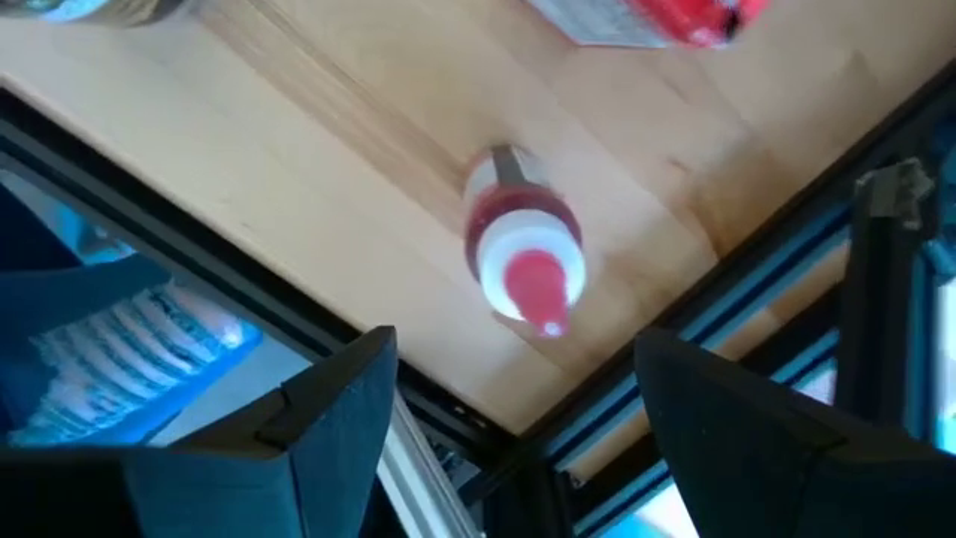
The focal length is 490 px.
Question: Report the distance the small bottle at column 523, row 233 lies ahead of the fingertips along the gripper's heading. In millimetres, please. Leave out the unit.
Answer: 20

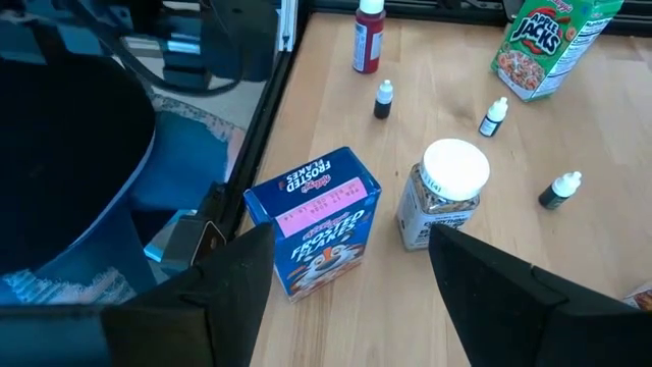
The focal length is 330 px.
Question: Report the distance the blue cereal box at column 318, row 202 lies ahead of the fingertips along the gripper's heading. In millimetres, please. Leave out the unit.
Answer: 76

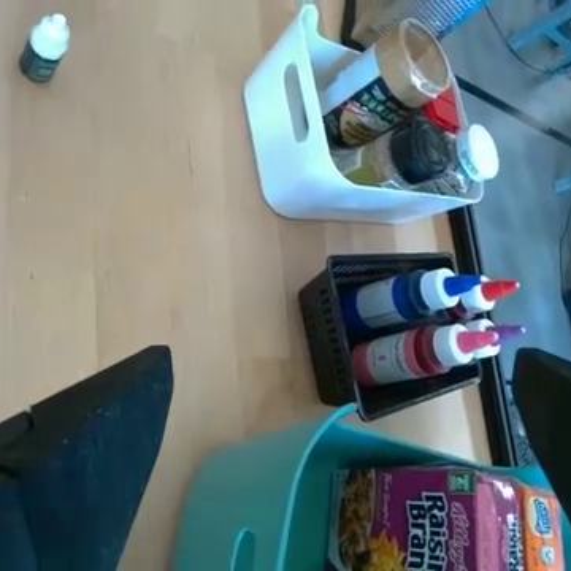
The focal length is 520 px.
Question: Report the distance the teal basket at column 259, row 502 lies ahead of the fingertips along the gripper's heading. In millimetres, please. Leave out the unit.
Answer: 82

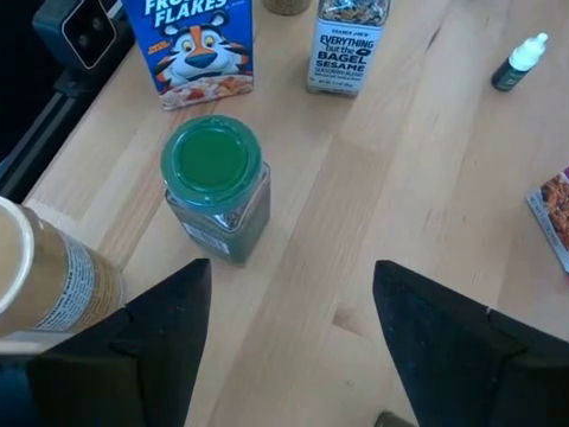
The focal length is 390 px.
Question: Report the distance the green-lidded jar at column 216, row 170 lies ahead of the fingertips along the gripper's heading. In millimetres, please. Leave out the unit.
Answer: 66

